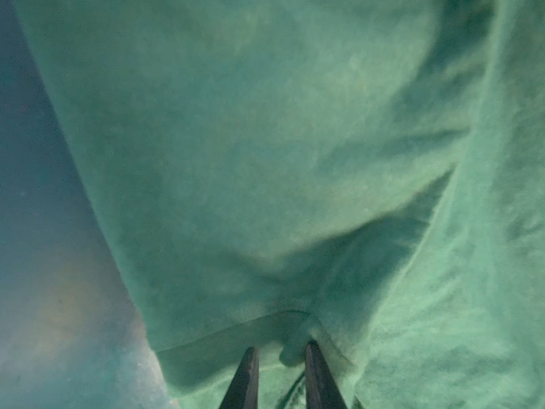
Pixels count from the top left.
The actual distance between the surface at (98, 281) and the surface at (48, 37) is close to 82mm.
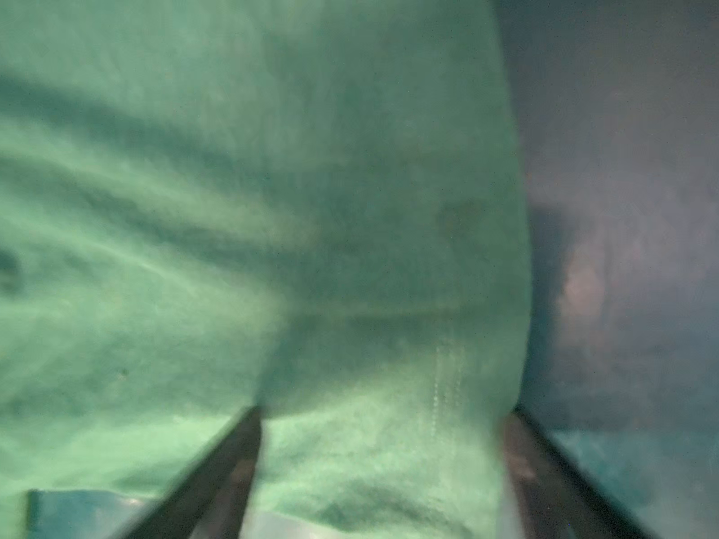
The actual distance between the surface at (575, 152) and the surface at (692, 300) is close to 46mm.
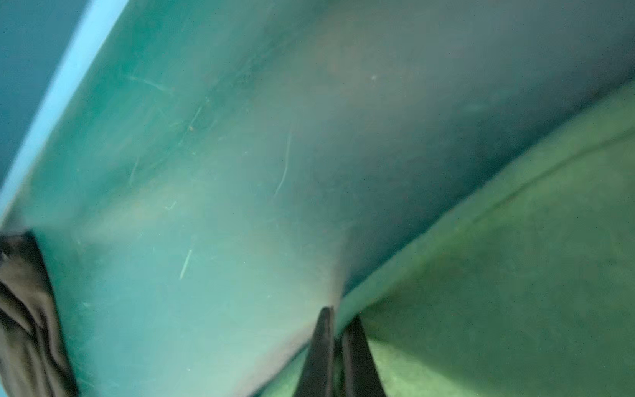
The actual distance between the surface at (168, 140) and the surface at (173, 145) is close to 5mm.
